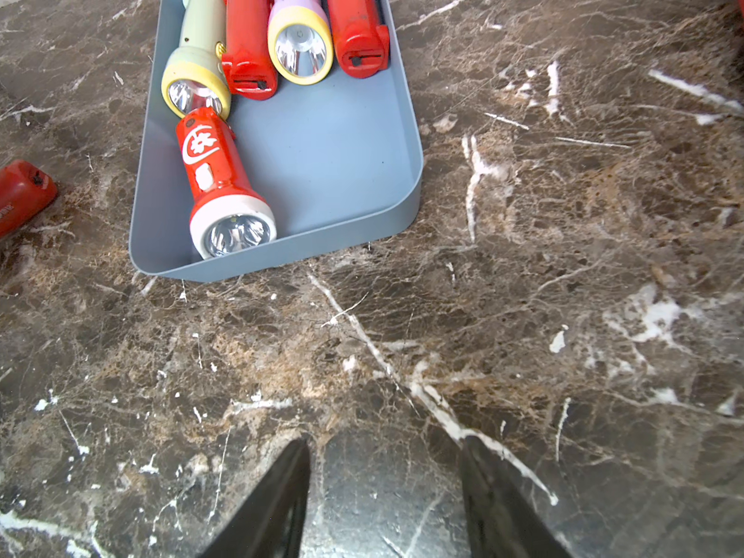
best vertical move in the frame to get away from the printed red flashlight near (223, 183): down
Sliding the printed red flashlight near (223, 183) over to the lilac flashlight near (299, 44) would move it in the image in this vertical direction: up.
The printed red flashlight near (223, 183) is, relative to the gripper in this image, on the left.
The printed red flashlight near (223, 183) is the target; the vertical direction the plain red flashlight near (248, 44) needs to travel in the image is down.
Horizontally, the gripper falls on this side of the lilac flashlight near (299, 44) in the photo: right
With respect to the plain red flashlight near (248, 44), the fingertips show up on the right side of the frame.
